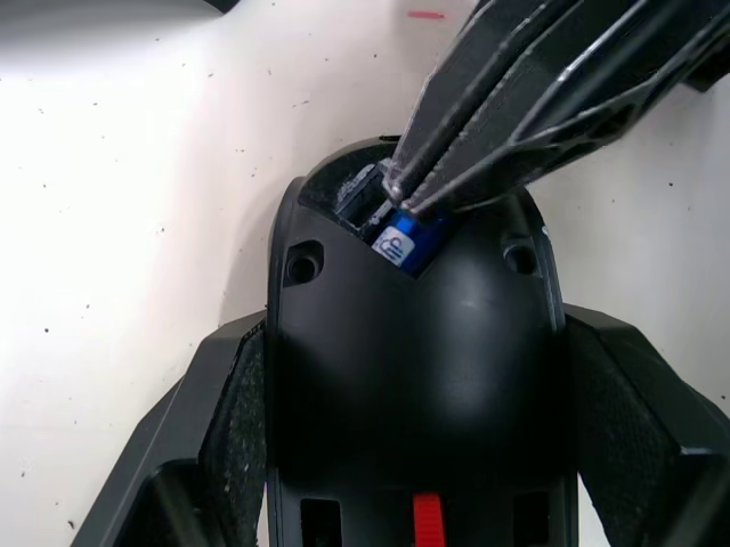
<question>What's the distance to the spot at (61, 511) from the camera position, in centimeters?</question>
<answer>9.6 cm</answer>
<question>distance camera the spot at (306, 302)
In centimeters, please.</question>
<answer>8.2 cm</answer>
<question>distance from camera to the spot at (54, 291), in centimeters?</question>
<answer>11.0 cm</answer>
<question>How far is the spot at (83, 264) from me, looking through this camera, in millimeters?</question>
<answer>111 mm</answer>
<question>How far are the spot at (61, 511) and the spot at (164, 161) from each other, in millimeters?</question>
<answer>85 mm</answer>
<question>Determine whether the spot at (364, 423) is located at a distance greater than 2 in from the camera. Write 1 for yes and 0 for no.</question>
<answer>1</answer>
